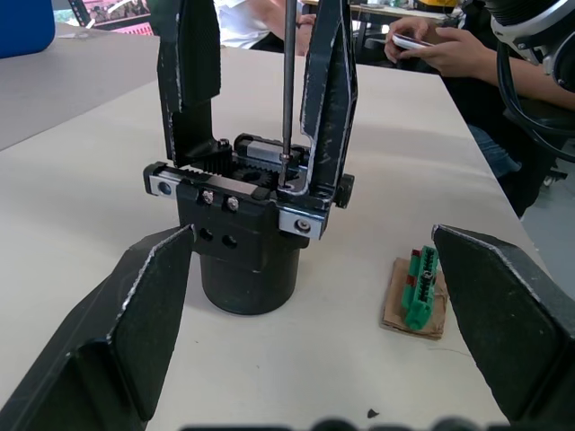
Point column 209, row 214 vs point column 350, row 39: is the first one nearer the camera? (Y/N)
N
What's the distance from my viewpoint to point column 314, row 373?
Approx. 14.4 cm
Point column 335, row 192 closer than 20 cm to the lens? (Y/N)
Y
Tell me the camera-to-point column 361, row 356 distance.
Approx. 15.2 cm
